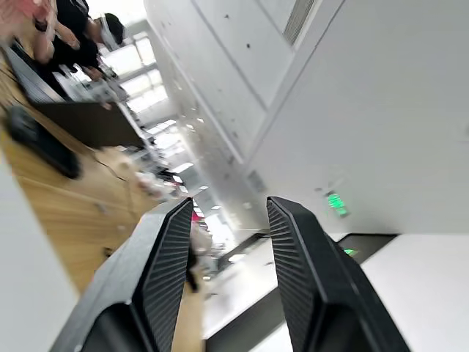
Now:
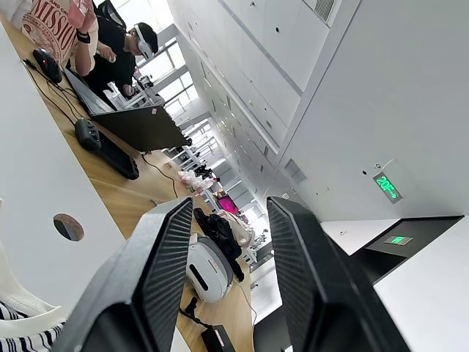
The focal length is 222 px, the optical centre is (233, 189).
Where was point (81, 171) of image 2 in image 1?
[6, 167]
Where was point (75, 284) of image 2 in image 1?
out of view
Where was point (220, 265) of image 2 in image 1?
hidden
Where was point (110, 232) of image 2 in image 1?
[33, 241]
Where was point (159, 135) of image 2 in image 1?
[113, 133]
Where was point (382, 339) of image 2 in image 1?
on the gripper
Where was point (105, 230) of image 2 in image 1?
[27, 239]
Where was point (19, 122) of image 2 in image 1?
out of view
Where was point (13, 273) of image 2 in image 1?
out of view
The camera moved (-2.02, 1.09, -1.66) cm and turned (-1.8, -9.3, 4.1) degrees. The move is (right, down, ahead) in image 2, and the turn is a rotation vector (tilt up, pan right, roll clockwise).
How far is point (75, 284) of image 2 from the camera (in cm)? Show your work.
In image 1: out of view, so can't triangulate
Depth ≈ 27.8 cm
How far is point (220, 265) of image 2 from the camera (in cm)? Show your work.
In image 1: hidden, so can't triangulate
Depth ≈ 62.0 cm
